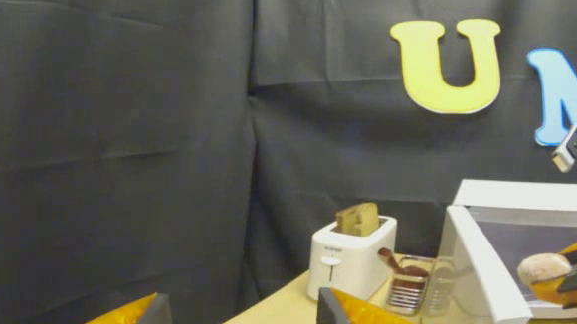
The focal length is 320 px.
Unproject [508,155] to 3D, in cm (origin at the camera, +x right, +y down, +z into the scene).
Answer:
(66.1, -1.6, 77.9)

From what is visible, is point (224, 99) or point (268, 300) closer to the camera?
point (268, 300)

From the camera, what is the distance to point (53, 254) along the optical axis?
1.683 feet

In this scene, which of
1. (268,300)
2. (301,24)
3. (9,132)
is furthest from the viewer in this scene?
(301,24)

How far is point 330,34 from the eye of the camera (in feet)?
3.307

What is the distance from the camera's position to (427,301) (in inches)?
19.93

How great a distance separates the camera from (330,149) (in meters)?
1.017

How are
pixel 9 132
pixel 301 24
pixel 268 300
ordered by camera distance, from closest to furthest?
pixel 9 132 < pixel 268 300 < pixel 301 24

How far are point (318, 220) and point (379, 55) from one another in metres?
0.647

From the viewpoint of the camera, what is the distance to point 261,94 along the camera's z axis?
1.105 m

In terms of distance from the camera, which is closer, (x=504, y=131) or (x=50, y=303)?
(x=50, y=303)

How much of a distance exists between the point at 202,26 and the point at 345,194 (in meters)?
0.754

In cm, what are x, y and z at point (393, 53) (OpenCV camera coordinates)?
(34.6, -38.8, 92.6)

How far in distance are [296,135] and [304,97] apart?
147 millimetres

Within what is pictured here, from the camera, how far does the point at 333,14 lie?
100.4 centimetres

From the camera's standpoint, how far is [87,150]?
59.5 cm

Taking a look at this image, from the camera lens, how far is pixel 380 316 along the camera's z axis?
0.112 m

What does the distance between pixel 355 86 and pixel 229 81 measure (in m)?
0.405

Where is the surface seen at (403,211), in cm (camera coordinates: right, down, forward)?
(36.0, 17.3, 93.4)

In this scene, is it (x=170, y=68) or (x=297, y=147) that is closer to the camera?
(x=170, y=68)

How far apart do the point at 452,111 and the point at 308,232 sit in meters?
0.646

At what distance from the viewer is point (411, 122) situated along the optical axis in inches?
35.88

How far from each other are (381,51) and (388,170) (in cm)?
43.1
